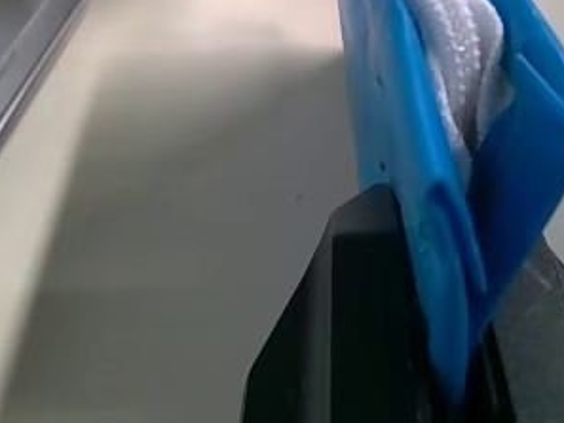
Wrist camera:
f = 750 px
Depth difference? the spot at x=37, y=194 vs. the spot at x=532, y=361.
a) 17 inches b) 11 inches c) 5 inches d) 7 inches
c
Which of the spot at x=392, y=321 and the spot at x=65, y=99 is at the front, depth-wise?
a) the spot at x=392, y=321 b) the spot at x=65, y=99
a
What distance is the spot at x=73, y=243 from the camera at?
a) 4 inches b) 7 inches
b
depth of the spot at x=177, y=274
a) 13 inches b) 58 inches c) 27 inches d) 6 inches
d
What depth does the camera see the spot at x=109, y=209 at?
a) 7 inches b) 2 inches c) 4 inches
a
